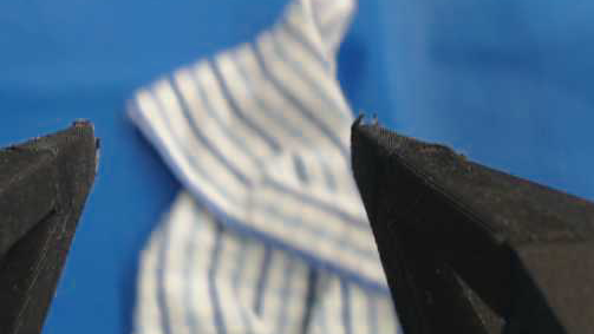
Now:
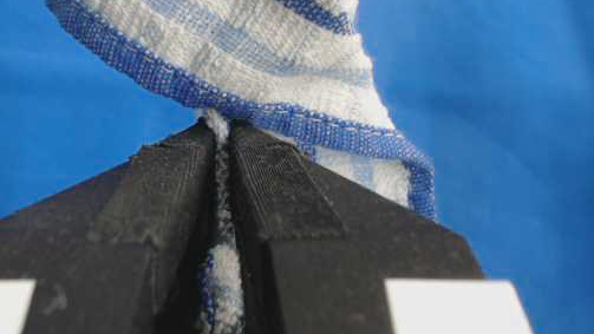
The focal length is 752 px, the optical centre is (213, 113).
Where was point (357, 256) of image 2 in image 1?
on the gripper
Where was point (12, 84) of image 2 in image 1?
[53, 114]
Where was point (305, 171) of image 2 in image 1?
on the gripper
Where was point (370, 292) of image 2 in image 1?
on the gripper
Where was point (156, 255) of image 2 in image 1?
on the gripper
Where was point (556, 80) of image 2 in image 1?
out of view
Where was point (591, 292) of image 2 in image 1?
out of view
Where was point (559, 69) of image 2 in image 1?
out of view
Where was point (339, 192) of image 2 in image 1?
on the gripper
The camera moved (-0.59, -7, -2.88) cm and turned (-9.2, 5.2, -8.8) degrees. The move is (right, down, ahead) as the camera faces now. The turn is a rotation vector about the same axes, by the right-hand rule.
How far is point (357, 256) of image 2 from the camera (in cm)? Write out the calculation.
In image 1: it moves with the camera, so can't triangulate
Depth ~ 9.0 cm
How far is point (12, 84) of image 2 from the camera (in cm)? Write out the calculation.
In image 1: (53, 114)
Lens distortion: small
With the camera's turn undone = (53, 114) rotated by (9.2, -5.2, 8.8) degrees = (-12, -40)
Disparity in y = -40 - 84 = -124 px
Pixels from centre = -40 - 113 = -153 px
Depth = (focal length * move down - pixels from centre * move ahead) / disparity = (752 * (-7) - (-153) * (-2.88)) / (-124) = (-5264 - 440.64) / (-124) = -5704.64 / (-124) = 46.0 cm
